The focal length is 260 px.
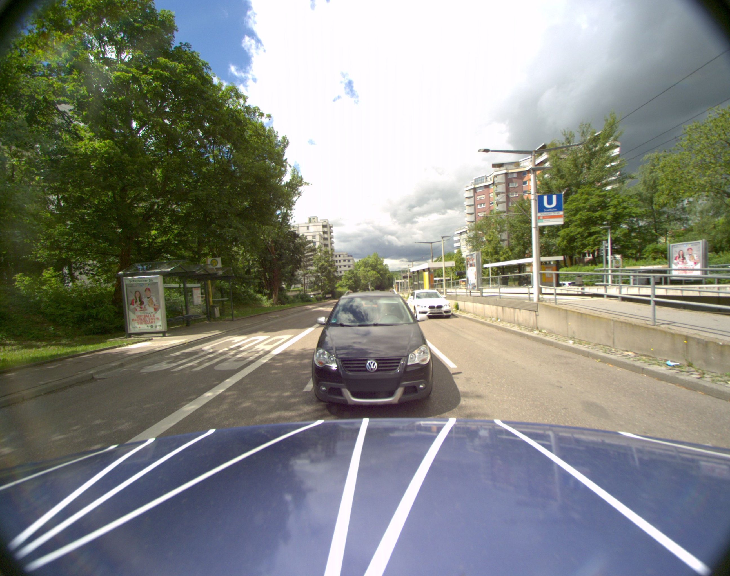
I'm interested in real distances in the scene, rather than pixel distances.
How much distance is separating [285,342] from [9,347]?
358 inches

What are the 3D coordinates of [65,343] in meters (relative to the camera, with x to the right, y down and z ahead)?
(-11.18, 1.96, 9.52)

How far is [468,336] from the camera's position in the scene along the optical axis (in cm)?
838

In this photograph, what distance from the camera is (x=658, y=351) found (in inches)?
171

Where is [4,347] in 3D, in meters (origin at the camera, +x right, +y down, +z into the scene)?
(-11.82, 1.86, 8.38)

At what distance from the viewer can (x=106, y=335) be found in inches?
432

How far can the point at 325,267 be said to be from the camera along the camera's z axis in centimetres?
4364

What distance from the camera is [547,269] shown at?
23.0 meters

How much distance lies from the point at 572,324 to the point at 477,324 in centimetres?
440

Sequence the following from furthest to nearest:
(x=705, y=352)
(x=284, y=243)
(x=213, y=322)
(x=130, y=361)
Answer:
(x=284, y=243), (x=213, y=322), (x=130, y=361), (x=705, y=352)

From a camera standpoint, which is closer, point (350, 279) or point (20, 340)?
point (20, 340)

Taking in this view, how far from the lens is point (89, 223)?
9992 mm

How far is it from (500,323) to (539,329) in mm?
2240

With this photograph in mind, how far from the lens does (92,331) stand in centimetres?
1059

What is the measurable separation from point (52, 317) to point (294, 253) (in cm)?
2005

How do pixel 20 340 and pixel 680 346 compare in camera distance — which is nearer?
pixel 680 346

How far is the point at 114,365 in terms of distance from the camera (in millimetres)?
6068

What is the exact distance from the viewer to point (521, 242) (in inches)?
1922

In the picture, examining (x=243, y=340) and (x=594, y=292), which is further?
(x=594, y=292)

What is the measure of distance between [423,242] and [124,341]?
4213 centimetres

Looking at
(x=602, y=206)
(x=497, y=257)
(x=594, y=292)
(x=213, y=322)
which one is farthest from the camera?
(x=497, y=257)

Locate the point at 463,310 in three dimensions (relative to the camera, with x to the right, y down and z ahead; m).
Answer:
(5.25, 1.08, 13.82)

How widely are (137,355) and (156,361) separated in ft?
2.98
